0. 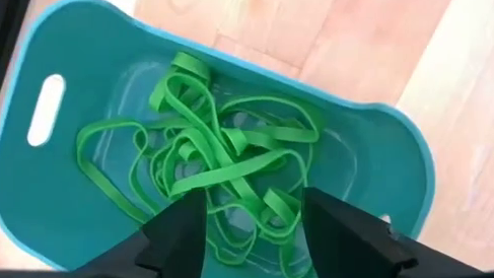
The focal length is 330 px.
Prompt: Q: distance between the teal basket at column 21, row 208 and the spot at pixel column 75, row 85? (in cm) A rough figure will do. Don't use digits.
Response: six centimetres

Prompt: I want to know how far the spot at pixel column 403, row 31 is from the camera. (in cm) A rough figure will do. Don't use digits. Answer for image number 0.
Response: sixteen centimetres

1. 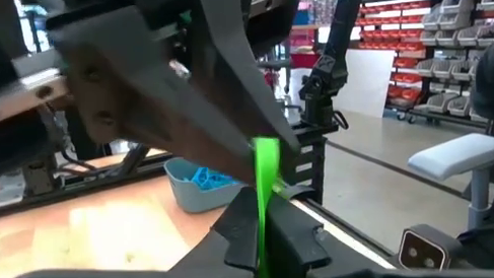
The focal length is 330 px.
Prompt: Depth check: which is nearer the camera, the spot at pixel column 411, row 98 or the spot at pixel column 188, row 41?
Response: the spot at pixel column 188, row 41

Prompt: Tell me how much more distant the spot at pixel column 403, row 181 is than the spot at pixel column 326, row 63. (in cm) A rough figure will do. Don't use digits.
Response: one hundred forty-nine centimetres

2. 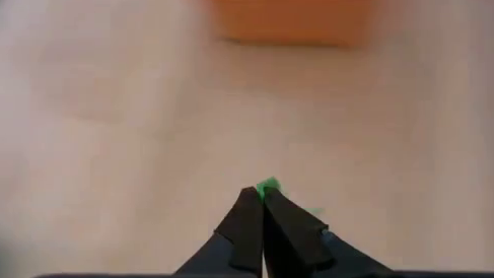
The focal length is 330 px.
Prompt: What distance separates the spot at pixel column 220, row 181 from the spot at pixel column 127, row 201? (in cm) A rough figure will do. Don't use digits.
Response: seven centimetres

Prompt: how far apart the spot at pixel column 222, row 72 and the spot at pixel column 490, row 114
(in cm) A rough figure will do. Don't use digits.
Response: eighteen centimetres

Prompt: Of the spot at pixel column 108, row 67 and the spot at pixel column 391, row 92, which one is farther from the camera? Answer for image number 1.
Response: the spot at pixel column 391, row 92

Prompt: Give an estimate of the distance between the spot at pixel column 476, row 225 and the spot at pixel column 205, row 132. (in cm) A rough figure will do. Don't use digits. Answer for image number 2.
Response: eighteen centimetres

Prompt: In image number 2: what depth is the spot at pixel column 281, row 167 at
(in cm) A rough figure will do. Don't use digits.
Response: twenty-two centimetres

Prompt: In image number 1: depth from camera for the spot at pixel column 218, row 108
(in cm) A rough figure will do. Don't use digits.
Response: fifteen centimetres

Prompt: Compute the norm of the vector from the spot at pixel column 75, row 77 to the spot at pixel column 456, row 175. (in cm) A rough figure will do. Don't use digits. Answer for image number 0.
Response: eighteen centimetres

